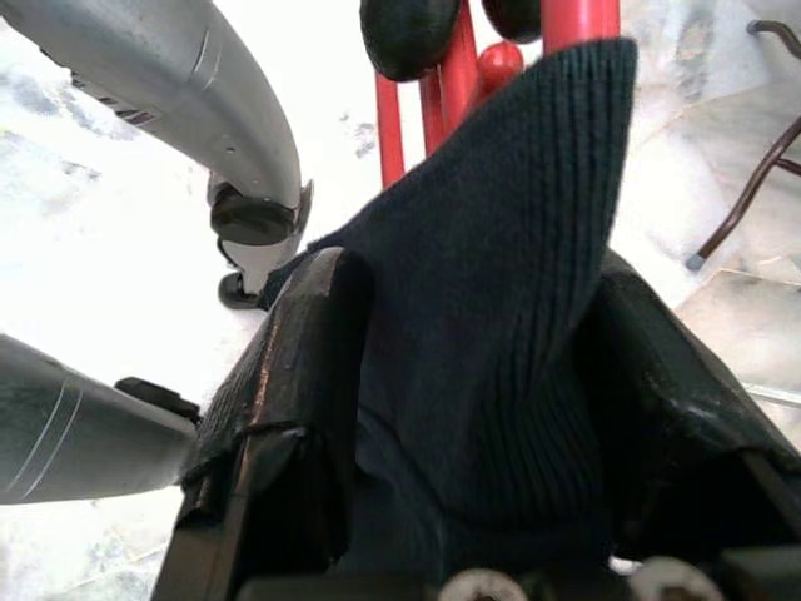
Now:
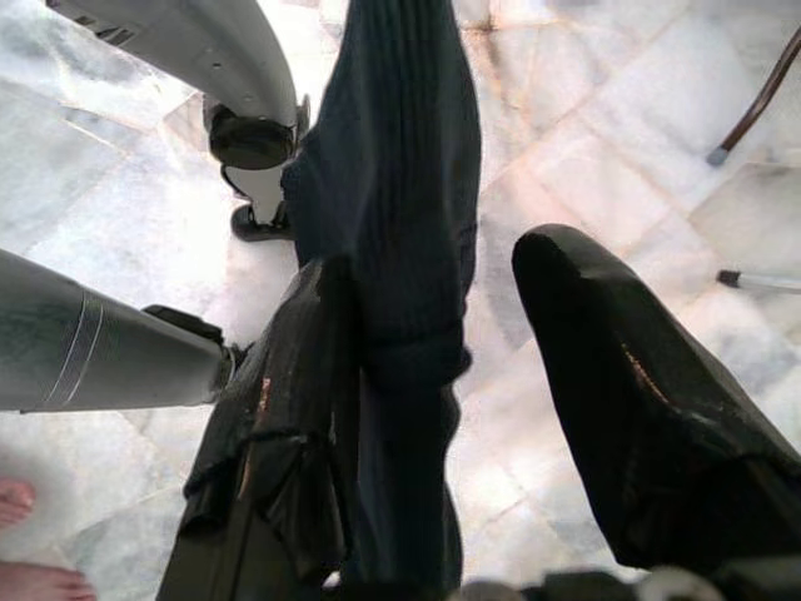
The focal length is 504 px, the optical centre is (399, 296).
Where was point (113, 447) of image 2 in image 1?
[58, 520]
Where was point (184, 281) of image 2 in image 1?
[162, 344]
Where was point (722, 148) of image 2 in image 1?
[699, 255]
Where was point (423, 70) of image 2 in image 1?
moved
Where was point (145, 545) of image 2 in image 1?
out of view
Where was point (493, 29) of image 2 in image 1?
hidden
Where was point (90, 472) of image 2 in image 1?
[27, 548]
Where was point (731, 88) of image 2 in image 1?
[706, 201]
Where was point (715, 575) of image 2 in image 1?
on the gripper
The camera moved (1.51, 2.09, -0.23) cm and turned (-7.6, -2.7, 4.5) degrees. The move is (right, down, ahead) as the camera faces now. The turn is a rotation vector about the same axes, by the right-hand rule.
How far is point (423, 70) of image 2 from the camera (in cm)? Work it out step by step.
In image 1: it moved, so can't triangulate
Estimated depth ≈ 6.8 cm
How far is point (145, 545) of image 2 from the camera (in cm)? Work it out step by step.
In image 1: out of view, so can't triangulate
Estimated depth ≈ 74.4 cm
